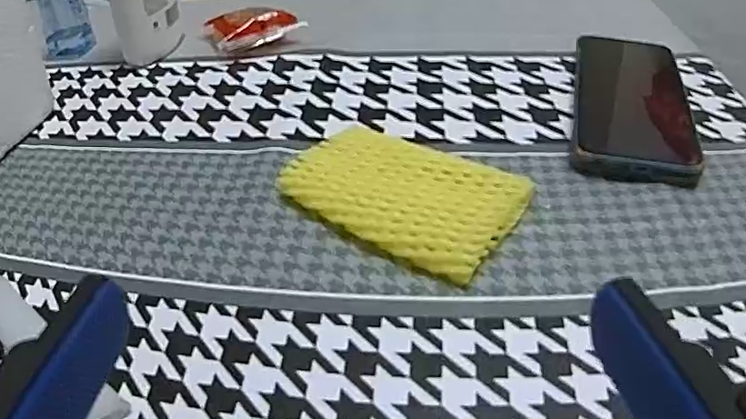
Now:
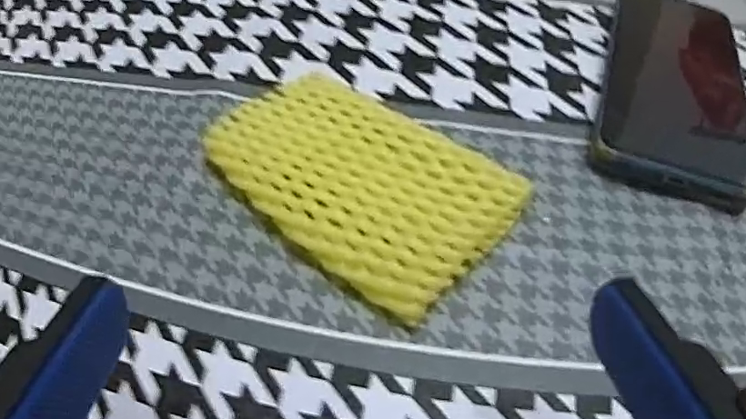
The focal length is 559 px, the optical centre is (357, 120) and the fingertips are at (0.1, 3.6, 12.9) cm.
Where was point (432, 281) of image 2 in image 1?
[474, 248]
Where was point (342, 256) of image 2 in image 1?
[405, 242]
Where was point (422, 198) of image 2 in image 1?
[455, 197]
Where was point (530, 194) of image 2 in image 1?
[532, 191]
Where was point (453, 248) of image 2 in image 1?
[484, 225]
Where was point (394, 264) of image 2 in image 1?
[445, 240]
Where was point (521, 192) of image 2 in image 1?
[525, 187]
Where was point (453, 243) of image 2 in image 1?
[483, 222]
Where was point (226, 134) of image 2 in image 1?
[296, 172]
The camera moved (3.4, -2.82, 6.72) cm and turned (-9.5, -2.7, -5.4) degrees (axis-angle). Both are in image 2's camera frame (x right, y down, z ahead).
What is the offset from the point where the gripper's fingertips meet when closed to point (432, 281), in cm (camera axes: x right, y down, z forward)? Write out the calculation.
In image 1: (474, 248)
Lens distortion: small
Corrected for the turn = (474, 248) rotated by (9.5, 2.7, 5.4) degrees = (490, 166)
Shift in y = 166 − 281 = -115 px
Pixels from centre = 166 − 120 = 46 px
Depth = (focal length × move down − pixels from centre × move ahead) / shift = (559 × (-2.82) − 46 × 6.72) / (-115) = (-1576.38 − 309.12) / (-115) = -1885.5 / (-115) = 16.4 cm
Right of the camera ≈ 2.3 cm
Down from the camera ≈ 4.9 cm
Offset = (right, down, depth) − fingertips = (2.3, 4.9, 16.4) − (0.1, 3.6, 12.9) = (2.2, 1.3, 3.5) cm
Would the fingertips close on that exact spot? no
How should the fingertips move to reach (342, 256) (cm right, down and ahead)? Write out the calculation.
In image 1: (405, 242)
Lens distortion: small
Corrected for the turn = (405, 242) rotated by (9.5, 2.7, 5.4) degrees = (423, 153)
Shift in y = 153 − 256 = -103 px
Pixels from centre = 153 − 120 = 33 px
Depth = (focal length × move down − pixels from centre × move ahead) / shift = (559 × (-2.82) − 33 × 6.72) / (-103) = (-1576.38 − 221.76) / (-103) = -1798.14 / (-103) = 17.5 cm
Right of the camera = (x − centre x) × depth / focal length = (342 − 357) × 17.5 / 559 = -0.5 cm
Down from the camera = (y − centre y) × depth / focal length = (256 − 120) × 17.5 / 559 = 4.3 cm
Offset = (right, down, depth) − fingertips = (-0.5, 4.3, 17.5) − (0.1, 3.6, 12.9) = (-0.6, 0.7, 4.6) cm
Would the fingertips close on that exact spot? no
